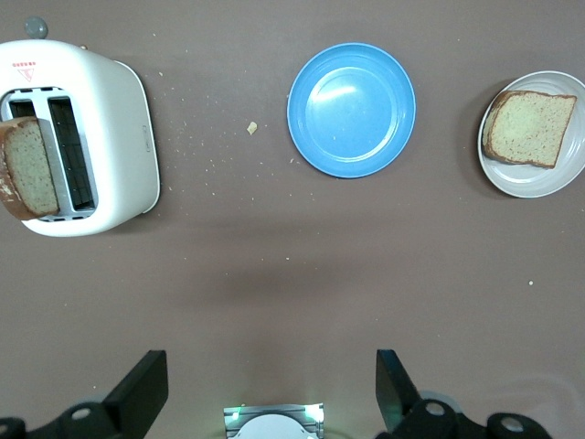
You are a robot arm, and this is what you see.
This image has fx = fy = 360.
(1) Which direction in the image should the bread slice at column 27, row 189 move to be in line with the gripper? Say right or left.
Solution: right
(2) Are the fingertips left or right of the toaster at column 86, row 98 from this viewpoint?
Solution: right
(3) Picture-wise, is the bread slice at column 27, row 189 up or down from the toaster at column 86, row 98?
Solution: down
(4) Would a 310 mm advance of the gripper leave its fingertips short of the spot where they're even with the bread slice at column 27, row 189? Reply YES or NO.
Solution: NO
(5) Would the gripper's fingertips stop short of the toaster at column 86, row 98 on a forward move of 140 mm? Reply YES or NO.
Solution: YES
